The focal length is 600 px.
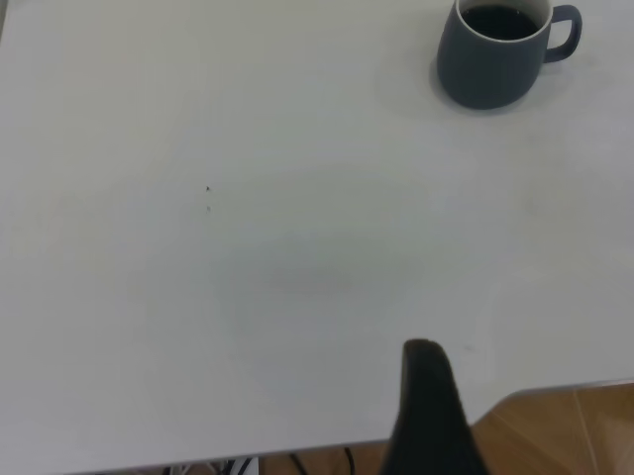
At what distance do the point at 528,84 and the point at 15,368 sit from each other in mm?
509

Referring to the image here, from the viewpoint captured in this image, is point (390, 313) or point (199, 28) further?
point (199, 28)

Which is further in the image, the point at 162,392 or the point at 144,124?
the point at 144,124

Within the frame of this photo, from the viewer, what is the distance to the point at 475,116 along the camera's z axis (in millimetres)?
581

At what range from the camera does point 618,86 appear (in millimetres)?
582

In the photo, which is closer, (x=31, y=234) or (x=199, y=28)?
(x=31, y=234)

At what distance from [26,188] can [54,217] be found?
0.05 m

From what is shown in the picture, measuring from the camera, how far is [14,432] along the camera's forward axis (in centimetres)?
48.4

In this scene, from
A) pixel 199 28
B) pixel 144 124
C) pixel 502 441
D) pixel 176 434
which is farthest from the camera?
pixel 502 441

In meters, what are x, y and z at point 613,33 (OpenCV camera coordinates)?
(0.289, -0.212, 0.611)

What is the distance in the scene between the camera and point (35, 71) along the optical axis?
64.5cm

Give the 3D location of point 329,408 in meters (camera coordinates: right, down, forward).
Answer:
(0.004, 0.128, 0.475)

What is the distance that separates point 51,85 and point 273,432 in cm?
42.8

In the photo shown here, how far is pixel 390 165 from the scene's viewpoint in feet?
1.85

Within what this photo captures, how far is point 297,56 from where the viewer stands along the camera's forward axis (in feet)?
2.06

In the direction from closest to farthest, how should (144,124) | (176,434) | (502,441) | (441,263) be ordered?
(176,434)
(441,263)
(144,124)
(502,441)

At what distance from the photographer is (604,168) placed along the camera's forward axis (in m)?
0.55

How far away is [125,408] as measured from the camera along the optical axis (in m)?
0.49

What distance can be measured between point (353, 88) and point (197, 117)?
15.7 cm

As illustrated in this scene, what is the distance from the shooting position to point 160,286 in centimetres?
52.9

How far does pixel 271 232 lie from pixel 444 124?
7.68 inches

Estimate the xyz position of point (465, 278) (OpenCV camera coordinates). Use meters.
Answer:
(0.119, 0.029, 0.512)

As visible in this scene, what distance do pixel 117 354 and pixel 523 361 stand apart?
328 mm
